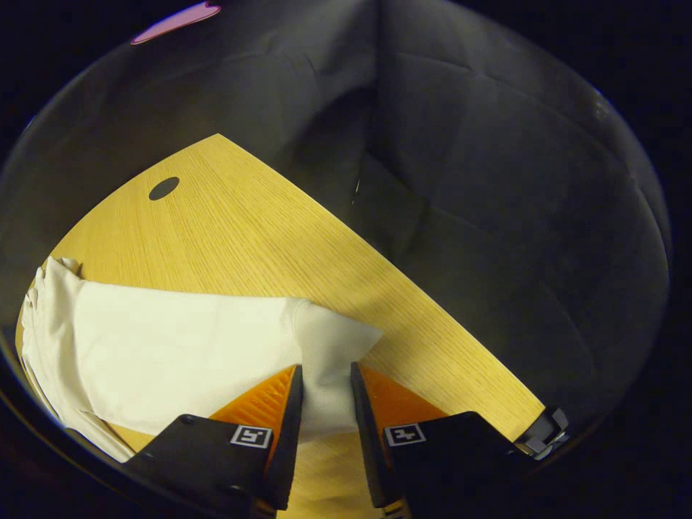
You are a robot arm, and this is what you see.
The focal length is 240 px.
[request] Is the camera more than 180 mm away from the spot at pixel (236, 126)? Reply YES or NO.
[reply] YES
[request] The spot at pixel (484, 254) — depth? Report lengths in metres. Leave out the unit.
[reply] 0.47
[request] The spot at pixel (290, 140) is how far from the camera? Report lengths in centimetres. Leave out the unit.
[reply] 50
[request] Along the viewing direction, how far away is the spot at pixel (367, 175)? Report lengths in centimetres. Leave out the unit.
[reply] 61
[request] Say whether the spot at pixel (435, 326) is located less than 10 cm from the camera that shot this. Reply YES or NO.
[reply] NO
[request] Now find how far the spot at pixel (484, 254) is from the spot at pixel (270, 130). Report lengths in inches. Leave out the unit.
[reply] 23
